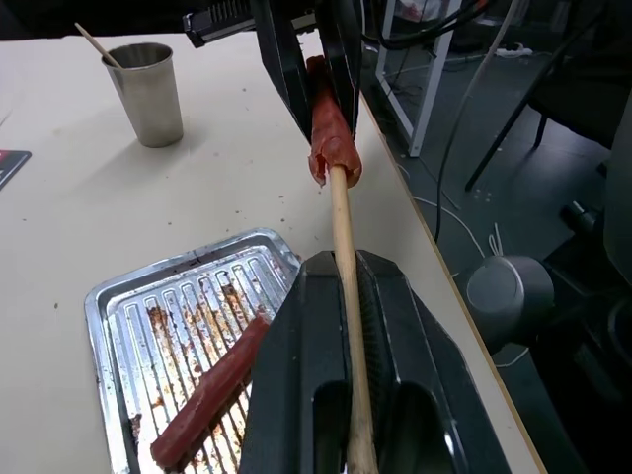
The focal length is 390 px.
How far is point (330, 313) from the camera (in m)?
0.067
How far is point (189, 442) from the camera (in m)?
0.188
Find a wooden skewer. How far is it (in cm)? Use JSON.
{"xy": [344, 247], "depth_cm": 9.3}
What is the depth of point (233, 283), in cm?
26.4
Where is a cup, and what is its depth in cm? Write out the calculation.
Position in the image: (148, 93)
Endpoints: (124, 104), (175, 81)
Size in the image = √((175 - 124)² + (104 - 81)²) = 56 px
Real size ≈ 5.3 cm
Depth = focal length × real size / size in the image = 390 × 5.3 / 56 = 36.9 cm
